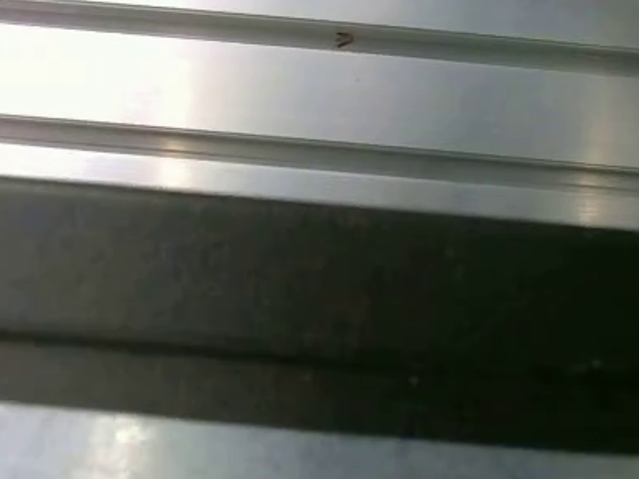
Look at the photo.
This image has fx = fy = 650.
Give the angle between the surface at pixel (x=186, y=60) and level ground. Around 0 degrees.
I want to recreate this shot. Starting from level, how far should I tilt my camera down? Around 86 degrees.
